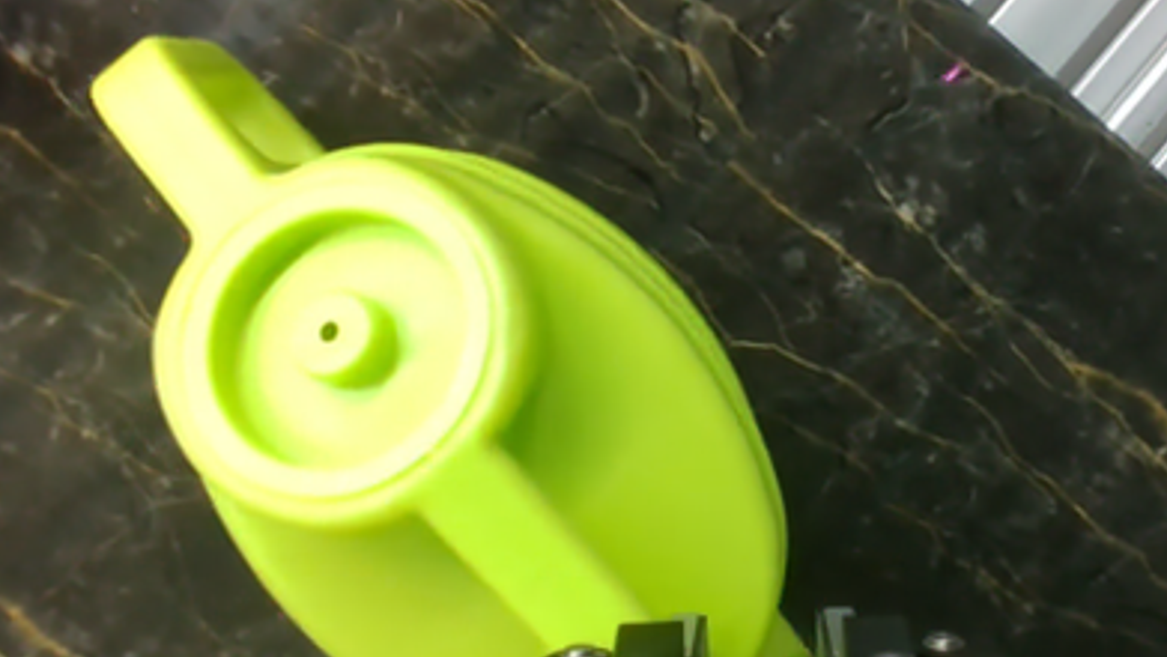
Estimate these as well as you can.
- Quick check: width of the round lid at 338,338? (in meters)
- approx. 0.079 meters
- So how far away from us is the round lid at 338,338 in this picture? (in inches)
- approx. 11.5 inches
